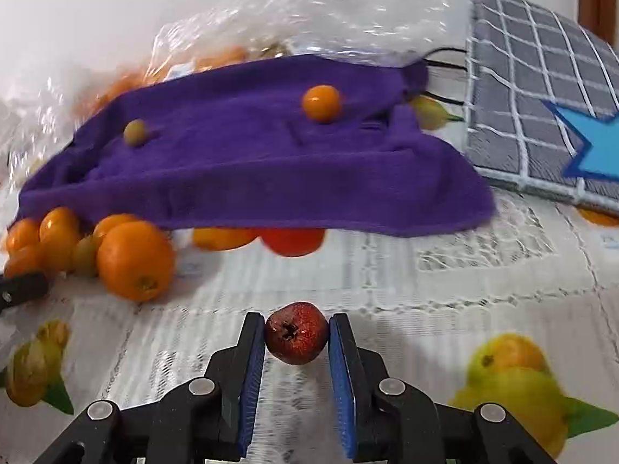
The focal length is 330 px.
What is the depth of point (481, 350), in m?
0.118
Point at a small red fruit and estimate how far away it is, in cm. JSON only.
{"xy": [295, 333], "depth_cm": 11.0}
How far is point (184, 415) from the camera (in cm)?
6.3
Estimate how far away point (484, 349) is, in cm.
11.8
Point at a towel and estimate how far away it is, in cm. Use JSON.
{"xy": [257, 161], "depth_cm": 17.3}
